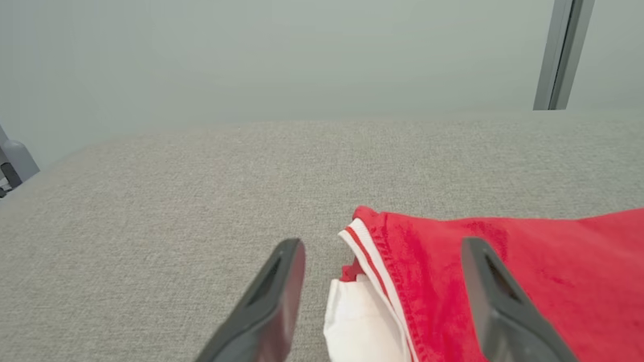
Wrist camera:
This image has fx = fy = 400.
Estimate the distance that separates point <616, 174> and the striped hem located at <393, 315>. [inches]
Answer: 8.3
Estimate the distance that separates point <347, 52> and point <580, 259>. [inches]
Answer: 19.5
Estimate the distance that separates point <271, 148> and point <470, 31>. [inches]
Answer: 14.7
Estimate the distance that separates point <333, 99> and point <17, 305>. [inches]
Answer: 19.0
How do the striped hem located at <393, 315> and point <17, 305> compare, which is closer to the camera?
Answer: striped hem located at <393, 315>
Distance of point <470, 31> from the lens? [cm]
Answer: 56.1
